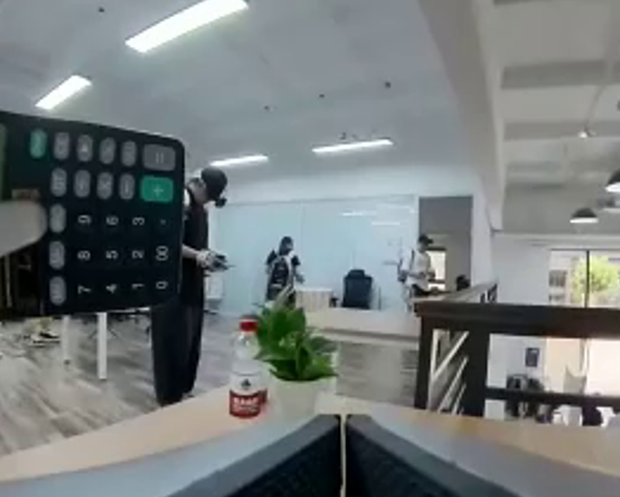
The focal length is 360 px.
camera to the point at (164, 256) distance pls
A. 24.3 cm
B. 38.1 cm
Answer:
A.
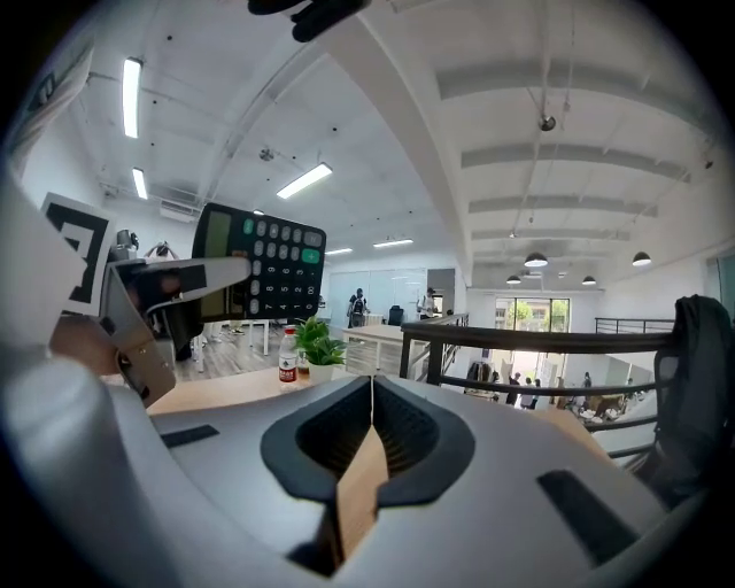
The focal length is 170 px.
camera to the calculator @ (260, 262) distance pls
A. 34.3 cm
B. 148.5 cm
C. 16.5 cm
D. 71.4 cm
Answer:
C.
